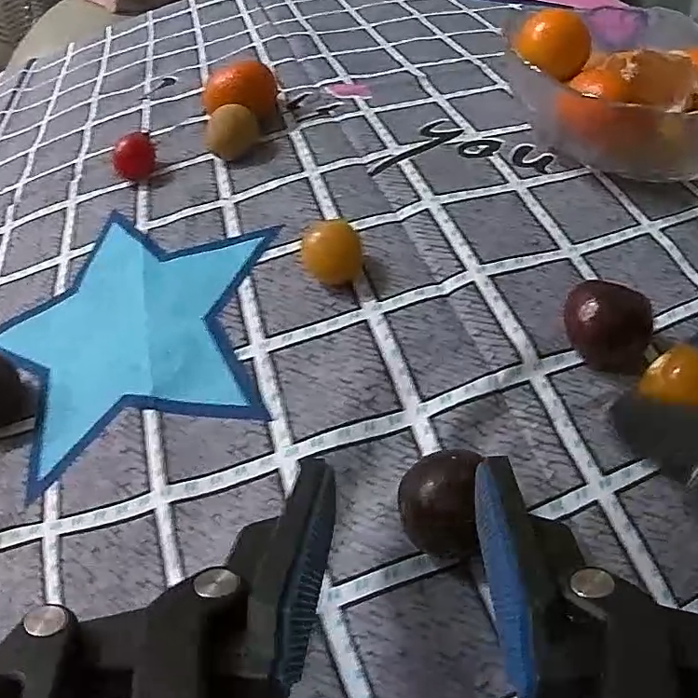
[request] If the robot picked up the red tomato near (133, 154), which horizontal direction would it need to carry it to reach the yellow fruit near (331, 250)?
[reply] right
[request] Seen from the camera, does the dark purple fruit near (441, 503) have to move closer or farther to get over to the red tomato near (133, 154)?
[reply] farther
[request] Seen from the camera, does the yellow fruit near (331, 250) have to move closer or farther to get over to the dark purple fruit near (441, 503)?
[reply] closer
